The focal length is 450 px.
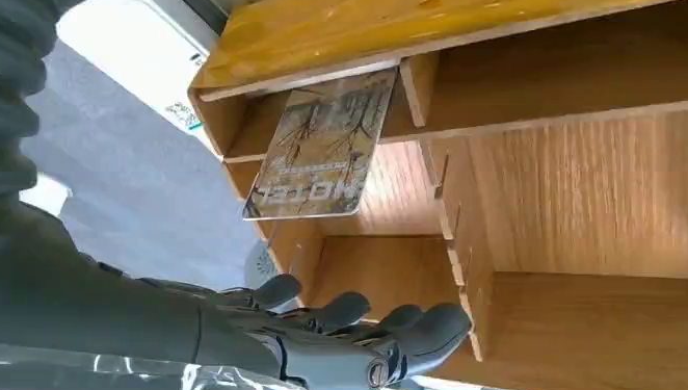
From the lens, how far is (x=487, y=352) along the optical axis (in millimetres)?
223

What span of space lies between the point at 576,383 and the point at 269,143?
0.173m

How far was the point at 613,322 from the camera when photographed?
20.6cm

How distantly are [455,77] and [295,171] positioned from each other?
70 mm

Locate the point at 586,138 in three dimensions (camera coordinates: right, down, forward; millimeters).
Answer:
(99, -23, 185)

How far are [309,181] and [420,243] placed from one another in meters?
0.100

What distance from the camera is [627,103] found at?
13.0 centimetres

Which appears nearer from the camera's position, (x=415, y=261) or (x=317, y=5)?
(x=317, y=5)

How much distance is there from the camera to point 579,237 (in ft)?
0.696

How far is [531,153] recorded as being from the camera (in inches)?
7.79

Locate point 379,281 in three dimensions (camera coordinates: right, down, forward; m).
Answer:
(0.020, 0.047, 0.246)

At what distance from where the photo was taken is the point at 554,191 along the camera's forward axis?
204 millimetres

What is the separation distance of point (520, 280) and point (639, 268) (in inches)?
2.11

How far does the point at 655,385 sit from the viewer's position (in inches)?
7.29

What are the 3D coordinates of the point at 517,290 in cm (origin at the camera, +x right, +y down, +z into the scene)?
(9.0, 5.0, 23.4)

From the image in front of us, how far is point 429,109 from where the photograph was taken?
16.4 centimetres

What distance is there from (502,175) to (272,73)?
113 mm

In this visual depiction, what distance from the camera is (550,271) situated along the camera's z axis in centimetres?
23.1

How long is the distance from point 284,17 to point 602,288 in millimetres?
194
